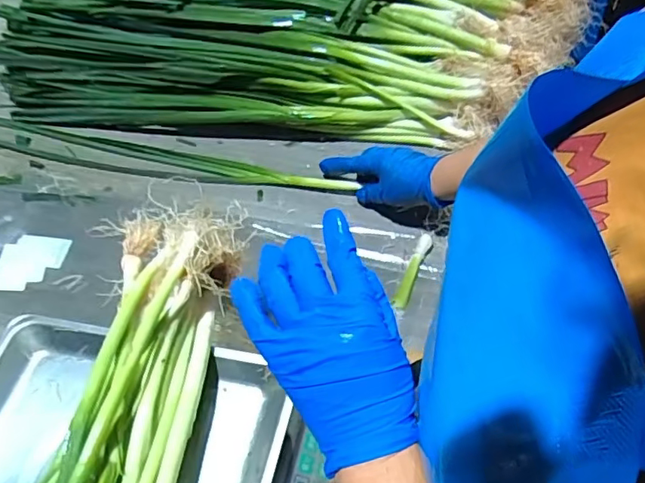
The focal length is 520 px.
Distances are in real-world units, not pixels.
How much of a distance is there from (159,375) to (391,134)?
1.501ft

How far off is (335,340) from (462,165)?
338mm

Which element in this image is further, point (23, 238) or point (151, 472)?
point (23, 238)

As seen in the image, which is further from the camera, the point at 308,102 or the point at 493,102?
the point at 308,102

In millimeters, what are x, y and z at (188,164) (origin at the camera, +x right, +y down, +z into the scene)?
(-165, -93, 737)

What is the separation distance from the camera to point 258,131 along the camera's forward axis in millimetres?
748

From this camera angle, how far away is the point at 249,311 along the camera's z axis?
1.079ft

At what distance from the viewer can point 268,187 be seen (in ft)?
2.315

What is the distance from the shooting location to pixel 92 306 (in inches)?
25.24

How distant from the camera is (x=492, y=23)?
74.0cm

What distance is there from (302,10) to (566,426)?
2.298 feet

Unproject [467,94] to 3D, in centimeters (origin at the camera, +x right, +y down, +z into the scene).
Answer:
(19.5, -19.1, 70.1)

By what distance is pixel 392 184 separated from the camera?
0.602 m

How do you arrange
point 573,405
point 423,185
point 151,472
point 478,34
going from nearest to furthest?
point 573,405, point 151,472, point 423,185, point 478,34

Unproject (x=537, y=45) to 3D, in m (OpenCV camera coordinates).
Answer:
(0.297, -0.266, 0.720)

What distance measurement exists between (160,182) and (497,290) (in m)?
0.558

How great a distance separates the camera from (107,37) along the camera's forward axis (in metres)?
0.811

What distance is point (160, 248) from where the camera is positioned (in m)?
0.501

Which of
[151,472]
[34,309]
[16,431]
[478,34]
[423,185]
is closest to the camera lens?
[151,472]

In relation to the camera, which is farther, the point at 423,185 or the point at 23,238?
the point at 23,238

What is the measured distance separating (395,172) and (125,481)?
399 millimetres

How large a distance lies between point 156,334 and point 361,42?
50.1 centimetres

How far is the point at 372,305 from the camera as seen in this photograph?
31.5 centimetres
